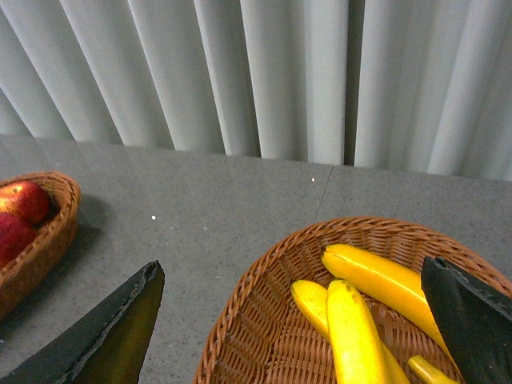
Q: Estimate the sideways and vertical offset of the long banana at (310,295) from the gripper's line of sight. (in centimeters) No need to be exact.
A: 4 cm right / 17 cm down
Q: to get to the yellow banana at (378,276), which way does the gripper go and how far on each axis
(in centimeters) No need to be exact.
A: 11 cm right / 15 cm down / 15 cm forward
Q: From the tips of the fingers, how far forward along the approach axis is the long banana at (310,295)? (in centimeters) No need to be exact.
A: approximately 14 cm
